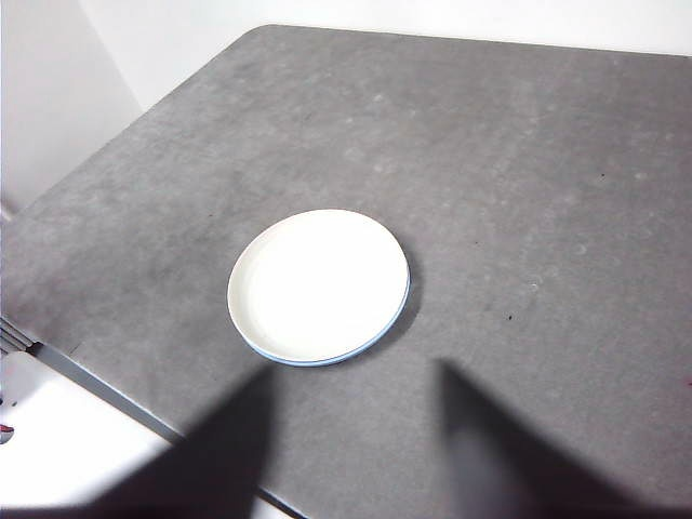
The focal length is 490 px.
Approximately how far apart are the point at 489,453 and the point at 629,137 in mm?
649

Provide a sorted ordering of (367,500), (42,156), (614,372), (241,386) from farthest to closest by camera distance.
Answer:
(42,156) → (614,372) → (367,500) → (241,386)

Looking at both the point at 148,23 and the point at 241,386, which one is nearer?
the point at 241,386

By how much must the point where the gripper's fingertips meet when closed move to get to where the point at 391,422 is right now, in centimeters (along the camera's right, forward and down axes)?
(3.3, 32.6, 12.2)

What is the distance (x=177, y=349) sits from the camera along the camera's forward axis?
55.4 centimetres

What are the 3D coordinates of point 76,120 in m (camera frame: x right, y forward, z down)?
(-0.796, 1.402, -0.393)

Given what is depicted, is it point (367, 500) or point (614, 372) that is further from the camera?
point (614, 372)

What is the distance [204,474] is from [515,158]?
0.627 metres

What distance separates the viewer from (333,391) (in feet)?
1.575

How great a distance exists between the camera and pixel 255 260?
23.69 inches

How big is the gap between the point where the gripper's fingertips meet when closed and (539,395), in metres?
0.369

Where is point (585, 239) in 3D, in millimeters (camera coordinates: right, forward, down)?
(253, 537, -20)

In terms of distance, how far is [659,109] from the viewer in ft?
2.118

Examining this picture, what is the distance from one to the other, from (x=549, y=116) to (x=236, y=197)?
456 mm

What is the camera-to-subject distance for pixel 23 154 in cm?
130.7

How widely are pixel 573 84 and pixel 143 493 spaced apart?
787 mm

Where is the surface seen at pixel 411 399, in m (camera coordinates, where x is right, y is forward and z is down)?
(0.053, 0.458, 0.133)

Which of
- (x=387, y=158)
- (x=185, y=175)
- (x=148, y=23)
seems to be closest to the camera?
(x=387, y=158)

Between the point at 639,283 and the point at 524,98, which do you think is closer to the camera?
the point at 639,283

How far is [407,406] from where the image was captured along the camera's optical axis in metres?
0.455

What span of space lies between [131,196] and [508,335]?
59.2 centimetres

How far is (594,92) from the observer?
2.278ft

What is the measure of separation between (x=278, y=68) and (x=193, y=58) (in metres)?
0.473

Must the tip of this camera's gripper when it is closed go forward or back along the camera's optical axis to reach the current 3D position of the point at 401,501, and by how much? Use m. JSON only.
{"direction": "forward", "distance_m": 0.283}

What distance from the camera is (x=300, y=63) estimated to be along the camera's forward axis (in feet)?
3.016

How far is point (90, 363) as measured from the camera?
0.563m

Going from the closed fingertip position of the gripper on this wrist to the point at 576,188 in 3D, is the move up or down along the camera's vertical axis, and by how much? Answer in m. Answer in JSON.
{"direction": "up", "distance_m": 0.113}
